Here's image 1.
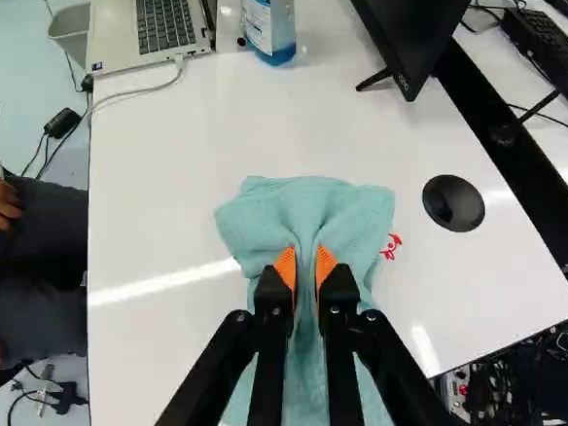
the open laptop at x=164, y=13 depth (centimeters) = 47.8
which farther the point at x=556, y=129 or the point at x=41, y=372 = point at x=41, y=372
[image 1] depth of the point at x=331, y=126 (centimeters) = 37.5
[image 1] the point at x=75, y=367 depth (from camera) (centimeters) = 97.0
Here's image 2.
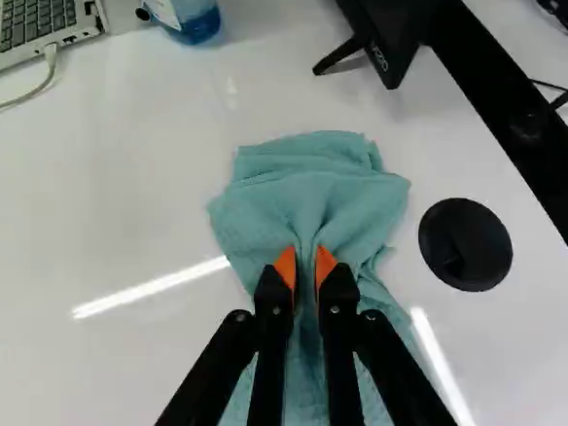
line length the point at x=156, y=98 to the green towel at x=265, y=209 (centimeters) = 19.3
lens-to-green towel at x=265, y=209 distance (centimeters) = 20.6
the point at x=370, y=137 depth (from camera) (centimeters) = 24.6
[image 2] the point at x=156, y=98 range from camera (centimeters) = 27.7
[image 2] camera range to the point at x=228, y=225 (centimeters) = 21.1
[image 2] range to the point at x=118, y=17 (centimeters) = 32.1
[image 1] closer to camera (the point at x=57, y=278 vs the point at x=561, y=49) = point at x=561, y=49
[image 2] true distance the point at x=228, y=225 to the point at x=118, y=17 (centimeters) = 33.7
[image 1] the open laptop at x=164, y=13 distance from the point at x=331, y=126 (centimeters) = 41.6
